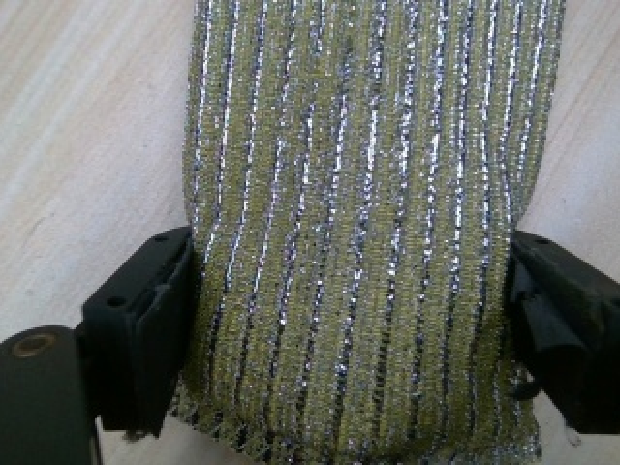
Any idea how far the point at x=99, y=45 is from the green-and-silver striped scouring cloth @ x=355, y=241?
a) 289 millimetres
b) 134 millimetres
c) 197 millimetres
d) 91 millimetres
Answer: d
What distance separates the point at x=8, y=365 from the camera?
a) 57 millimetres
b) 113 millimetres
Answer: a
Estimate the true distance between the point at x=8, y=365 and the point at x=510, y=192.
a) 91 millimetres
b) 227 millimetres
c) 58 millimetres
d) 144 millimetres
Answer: a
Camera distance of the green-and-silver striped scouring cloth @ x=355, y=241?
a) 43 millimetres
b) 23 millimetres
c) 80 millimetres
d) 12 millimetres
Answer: c
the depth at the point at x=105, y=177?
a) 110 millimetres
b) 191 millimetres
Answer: a
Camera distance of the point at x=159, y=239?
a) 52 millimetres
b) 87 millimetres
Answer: b
